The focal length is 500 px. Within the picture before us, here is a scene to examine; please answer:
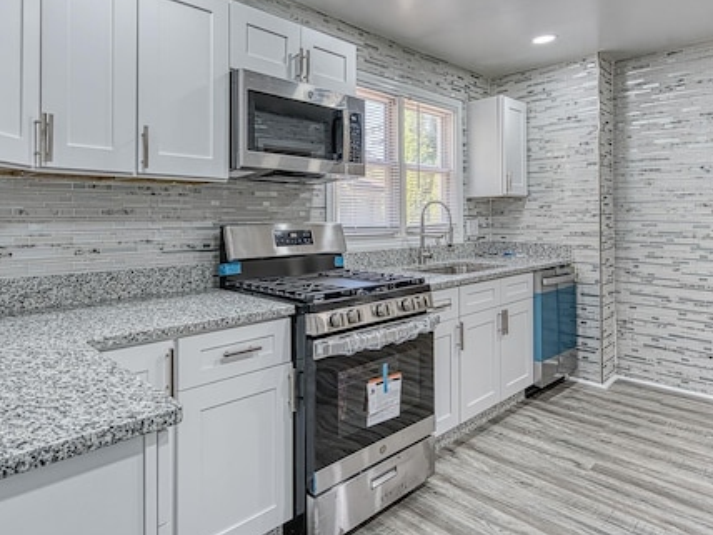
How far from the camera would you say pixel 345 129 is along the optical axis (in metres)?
2.47

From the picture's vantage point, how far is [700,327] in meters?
3.79

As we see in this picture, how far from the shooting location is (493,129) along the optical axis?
153 inches

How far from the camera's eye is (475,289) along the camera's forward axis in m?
3.00

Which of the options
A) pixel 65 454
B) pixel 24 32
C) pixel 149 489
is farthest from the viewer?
pixel 24 32

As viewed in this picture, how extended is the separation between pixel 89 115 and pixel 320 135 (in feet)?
3.54

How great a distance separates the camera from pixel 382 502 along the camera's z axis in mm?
2248

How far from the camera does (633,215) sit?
400cm

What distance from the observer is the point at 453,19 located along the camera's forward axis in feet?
9.86

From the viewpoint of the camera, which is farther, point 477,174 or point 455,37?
point 477,174

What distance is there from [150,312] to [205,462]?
1.77 ft

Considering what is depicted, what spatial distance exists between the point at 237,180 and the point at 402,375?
1211 millimetres

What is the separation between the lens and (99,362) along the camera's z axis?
3.78 ft

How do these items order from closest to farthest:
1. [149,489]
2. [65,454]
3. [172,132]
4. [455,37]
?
[65,454] → [149,489] → [172,132] → [455,37]

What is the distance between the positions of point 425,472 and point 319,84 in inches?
76.6

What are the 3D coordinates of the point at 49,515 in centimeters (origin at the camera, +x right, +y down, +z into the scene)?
(-47, 38, 77)

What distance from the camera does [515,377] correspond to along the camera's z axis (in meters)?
3.45

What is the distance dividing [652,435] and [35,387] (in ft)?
10.8

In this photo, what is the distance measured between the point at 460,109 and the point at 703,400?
8.78 feet

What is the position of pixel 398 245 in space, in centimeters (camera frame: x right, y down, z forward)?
(28, -16, 349)

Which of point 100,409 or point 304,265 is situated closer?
point 100,409

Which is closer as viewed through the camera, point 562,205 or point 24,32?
point 24,32

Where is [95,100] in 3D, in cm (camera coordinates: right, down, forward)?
(-91, -58, 163)
